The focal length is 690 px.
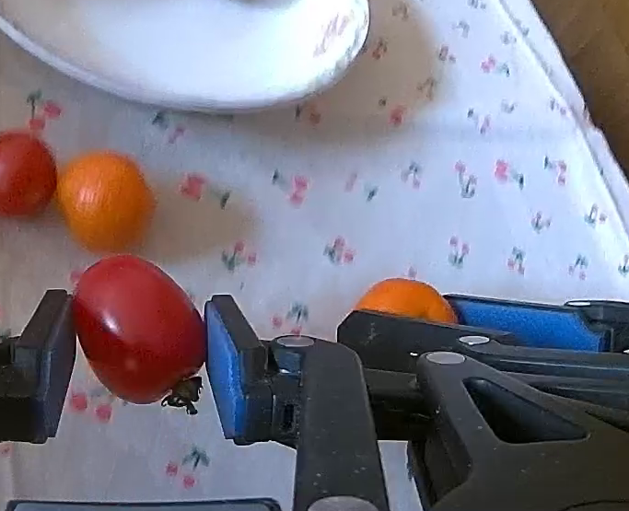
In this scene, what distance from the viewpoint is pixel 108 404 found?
20.1 centimetres

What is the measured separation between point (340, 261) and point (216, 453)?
91 mm

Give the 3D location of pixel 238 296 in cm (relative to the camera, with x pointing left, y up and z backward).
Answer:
(2.6, -1.4, -24.0)

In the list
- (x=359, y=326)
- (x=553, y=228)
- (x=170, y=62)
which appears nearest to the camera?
(x=359, y=326)

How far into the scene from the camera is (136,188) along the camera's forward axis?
210 millimetres

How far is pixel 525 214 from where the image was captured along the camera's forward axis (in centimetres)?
32.5

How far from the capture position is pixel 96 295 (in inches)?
5.65

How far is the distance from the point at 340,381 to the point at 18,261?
148 millimetres

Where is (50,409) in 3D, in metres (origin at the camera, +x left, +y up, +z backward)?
(0.041, -0.026, -0.104)

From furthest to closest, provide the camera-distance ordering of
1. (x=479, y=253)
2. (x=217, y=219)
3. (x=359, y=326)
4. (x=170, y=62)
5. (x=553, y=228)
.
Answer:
(x=553, y=228) > (x=479, y=253) > (x=170, y=62) > (x=217, y=219) > (x=359, y=326)

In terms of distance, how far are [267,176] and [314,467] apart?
0.202 metres

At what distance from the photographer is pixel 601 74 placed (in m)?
0.826

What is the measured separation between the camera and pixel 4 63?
0.788ft

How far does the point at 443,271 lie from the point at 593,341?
0.367ft

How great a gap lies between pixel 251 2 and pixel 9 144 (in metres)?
0.151

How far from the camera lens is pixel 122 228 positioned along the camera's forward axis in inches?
8.20

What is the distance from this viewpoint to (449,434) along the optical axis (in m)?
0.087

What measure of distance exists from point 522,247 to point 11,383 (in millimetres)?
260

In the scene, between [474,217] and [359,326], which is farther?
[474,217]

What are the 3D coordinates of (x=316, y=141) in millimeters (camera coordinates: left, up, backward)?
(-1, 48, -289)

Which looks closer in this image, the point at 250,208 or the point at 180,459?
the point at 180,459

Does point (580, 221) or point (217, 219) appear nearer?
point (217, 219)

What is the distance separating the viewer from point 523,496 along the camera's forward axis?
70 millimetres
